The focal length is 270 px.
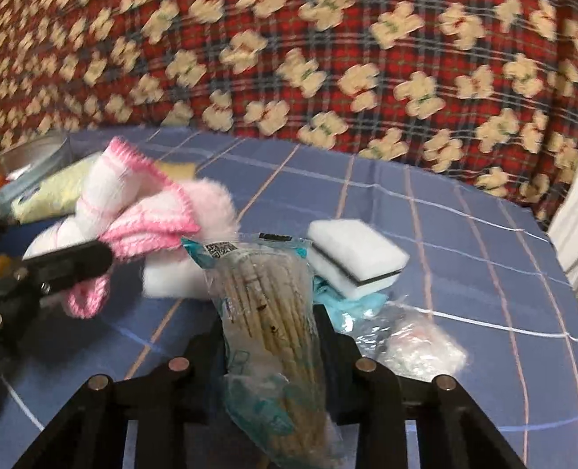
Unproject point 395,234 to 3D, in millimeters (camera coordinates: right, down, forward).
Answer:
(108, 0, 262)

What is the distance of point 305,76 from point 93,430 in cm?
45.4

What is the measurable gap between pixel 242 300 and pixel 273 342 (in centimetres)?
2.0

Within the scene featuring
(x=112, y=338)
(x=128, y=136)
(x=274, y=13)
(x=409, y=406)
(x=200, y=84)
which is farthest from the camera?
(x=128, y=136)

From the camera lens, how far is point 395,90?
0.353 metres

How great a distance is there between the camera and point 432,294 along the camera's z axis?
20.1 cm

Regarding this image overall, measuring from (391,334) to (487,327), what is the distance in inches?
4.09

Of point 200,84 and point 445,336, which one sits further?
point 200,84

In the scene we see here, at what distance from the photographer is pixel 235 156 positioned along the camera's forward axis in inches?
14.98

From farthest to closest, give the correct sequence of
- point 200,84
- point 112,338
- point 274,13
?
1. point 200,84
2. point 274,13
3. point 112,338

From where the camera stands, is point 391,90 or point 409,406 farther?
point 391,90

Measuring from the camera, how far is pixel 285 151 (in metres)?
0.410

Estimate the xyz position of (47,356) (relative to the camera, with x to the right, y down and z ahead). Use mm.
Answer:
(-161, 82, 115)

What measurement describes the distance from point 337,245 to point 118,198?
0.129m

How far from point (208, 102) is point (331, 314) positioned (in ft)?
1.389

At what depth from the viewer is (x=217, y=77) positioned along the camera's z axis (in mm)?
397

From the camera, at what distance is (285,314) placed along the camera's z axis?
0.317ft

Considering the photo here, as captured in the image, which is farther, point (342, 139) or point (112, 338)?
point (342, 139)

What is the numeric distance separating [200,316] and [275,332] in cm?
9.5

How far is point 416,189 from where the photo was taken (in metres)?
0.350

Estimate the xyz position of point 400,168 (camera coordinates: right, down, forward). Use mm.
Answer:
(177, -104, 399)

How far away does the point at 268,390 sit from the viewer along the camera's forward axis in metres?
0.080

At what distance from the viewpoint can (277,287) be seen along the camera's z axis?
103mm
